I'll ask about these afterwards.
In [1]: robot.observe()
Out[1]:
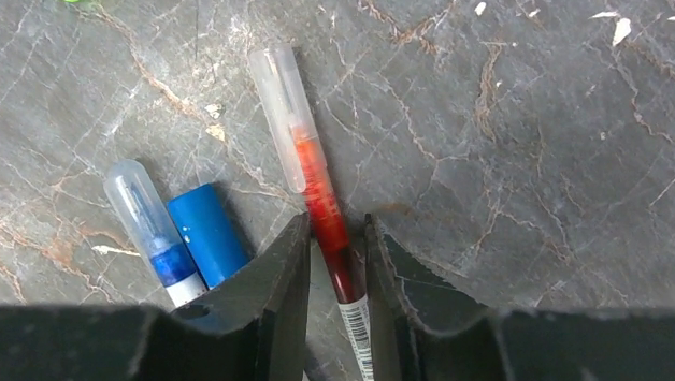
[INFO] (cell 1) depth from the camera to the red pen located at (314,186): 14.6 cm.
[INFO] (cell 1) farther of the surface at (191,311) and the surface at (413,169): The surface at (413,169).
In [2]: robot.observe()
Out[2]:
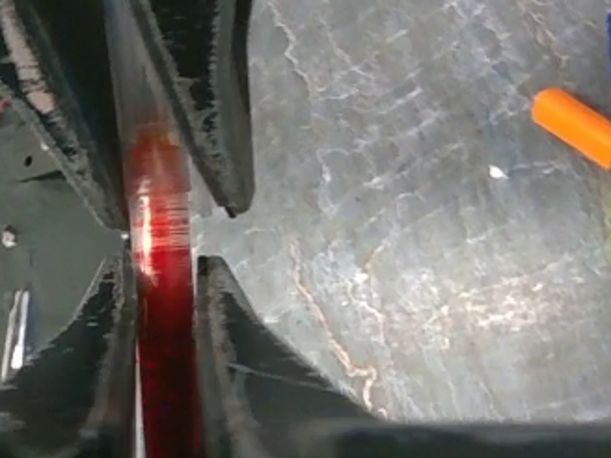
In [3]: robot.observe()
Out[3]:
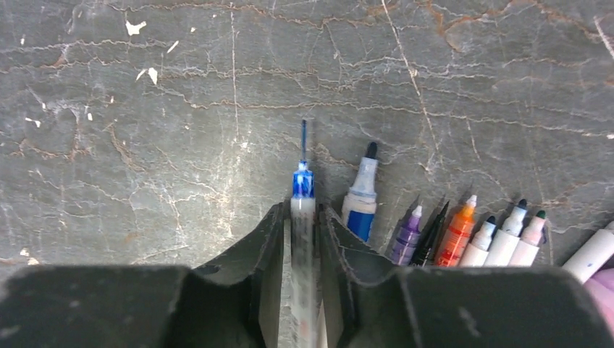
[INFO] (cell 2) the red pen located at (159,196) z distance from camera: 12.8 cm.
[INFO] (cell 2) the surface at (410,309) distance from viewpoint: 28.1 cm.
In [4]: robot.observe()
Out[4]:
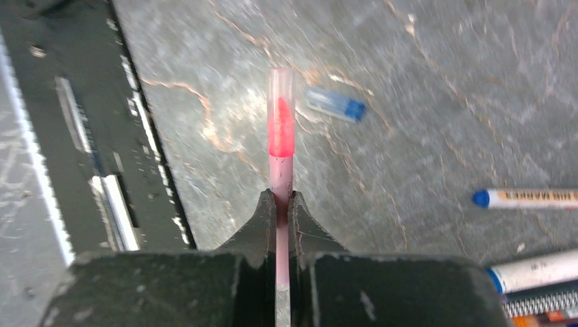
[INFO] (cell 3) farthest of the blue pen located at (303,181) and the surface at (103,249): The surface at (103,249).
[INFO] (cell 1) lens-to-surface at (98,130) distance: 15.6 cm.
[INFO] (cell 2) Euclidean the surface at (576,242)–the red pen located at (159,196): 16.8 cm.
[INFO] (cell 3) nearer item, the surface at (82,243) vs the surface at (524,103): The surface at (524,103).
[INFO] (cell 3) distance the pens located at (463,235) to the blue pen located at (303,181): 7.6 cm.
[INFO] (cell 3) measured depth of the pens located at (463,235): 13.9 cm.
